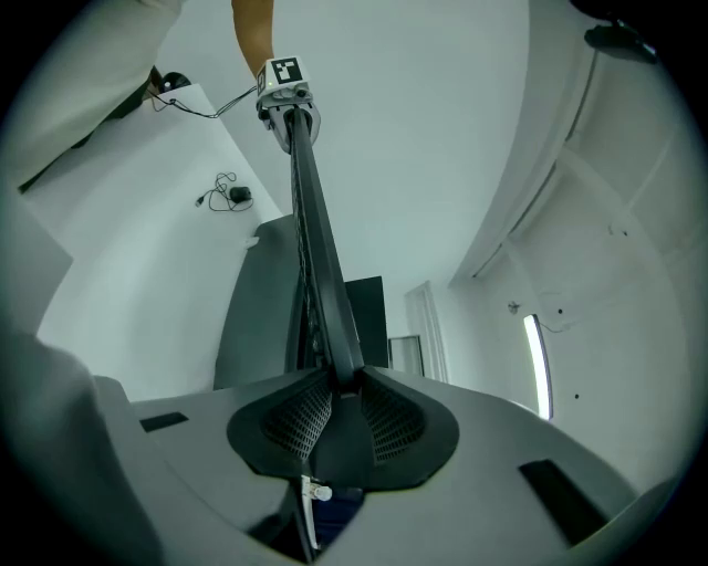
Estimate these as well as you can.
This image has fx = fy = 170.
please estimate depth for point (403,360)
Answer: 297.9 cm
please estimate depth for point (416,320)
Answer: 316.2 cm
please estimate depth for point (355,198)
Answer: 138.0 cm
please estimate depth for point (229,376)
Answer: 33.8 cm
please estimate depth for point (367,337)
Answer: 43.6 cm
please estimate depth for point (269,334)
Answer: 36.4 cm
